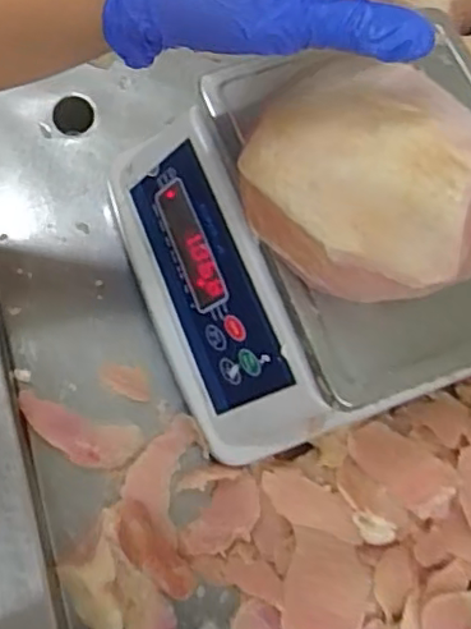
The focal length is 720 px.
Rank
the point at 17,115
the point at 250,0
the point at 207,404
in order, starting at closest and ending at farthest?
the point at 250,0, the point at 207,404, the point at 17,115

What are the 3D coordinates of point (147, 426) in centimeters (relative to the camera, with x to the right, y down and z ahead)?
(-6.3, 7.4, 52.8)

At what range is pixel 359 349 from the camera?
42.1 cm

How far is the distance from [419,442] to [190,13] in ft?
1.101

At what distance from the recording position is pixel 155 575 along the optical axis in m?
0.511

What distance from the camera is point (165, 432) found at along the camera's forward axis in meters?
0.529

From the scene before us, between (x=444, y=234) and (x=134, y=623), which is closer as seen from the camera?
(x=444, y=234)

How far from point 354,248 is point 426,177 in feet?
0.150

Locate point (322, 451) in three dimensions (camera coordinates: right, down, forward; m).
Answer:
(0.053, 0.085, 0.522)

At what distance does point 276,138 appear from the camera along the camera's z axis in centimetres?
34.1

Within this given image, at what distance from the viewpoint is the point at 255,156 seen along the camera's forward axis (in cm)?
34.6

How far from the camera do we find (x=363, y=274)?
0.360 meters

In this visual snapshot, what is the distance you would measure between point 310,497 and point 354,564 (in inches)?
1.78

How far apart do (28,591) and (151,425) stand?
12.9cm

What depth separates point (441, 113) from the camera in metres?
0.336

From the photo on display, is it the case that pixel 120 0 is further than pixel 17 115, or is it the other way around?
pixel 17 115

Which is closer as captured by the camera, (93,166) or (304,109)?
(304,109)

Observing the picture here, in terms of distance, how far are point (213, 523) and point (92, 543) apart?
0.265ft

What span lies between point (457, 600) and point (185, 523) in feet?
0.567

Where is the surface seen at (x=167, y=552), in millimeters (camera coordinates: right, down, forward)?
(-47, 148, 509)

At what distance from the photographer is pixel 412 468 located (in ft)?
1.690

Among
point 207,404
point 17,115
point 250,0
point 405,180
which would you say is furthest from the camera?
point 17,115

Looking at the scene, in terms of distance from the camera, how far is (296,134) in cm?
33.9
